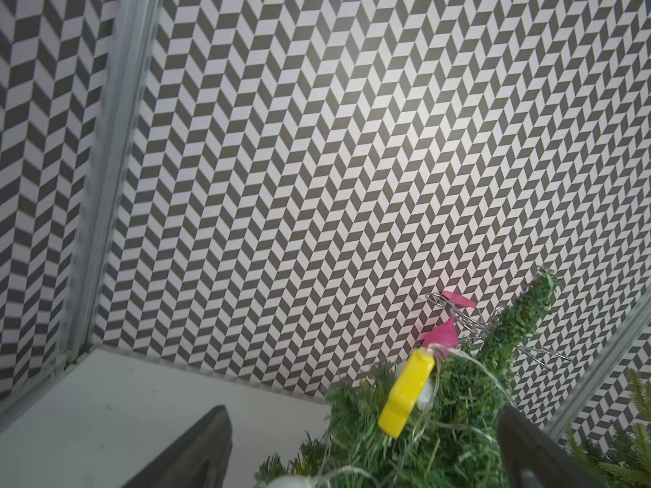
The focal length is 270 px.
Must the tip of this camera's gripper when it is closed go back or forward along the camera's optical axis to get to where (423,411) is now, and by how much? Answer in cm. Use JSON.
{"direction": "forward", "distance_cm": 10.2}

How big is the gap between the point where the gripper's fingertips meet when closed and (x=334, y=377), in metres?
0.566

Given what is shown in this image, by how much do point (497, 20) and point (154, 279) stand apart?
2.328 feet

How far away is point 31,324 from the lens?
43.1 cm

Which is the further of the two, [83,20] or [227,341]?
[227,341]

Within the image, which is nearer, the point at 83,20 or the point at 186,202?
the point at 83,20

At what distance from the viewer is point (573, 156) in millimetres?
524

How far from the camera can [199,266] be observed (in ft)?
1.630

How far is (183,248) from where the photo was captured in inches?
19.08

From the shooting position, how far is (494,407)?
18.9cm

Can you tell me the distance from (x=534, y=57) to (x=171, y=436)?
0.838m

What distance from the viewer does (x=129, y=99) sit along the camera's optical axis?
1.371ft

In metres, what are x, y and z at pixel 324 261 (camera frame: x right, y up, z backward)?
(-0.001, -0.032, -0.529)

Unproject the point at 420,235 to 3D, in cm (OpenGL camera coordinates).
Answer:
(19.1, 1.6, -53.8)

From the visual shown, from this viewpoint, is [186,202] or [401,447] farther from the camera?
[186,202]

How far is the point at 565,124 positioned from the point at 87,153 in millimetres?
818

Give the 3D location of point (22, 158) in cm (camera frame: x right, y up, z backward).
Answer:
(-35.3, 9.3, -33.7)

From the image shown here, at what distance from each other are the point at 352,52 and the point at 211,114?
0.780 ft

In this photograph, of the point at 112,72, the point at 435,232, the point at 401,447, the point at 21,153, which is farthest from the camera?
the point at 435,232

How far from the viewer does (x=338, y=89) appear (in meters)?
0.446

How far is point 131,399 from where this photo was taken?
1.485ft

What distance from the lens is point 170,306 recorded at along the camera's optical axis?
1.676 feet

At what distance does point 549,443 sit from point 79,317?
636 mm

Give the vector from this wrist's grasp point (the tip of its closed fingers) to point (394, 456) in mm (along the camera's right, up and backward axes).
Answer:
(46, -92, -98)

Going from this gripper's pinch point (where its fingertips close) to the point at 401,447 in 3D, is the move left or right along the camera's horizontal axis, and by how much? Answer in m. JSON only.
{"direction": "right", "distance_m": 0.052}

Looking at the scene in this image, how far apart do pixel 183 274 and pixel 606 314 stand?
0.982m

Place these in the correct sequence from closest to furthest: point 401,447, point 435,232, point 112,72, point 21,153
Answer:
point 401,447
point 21,153
point 112,72
point 435,232
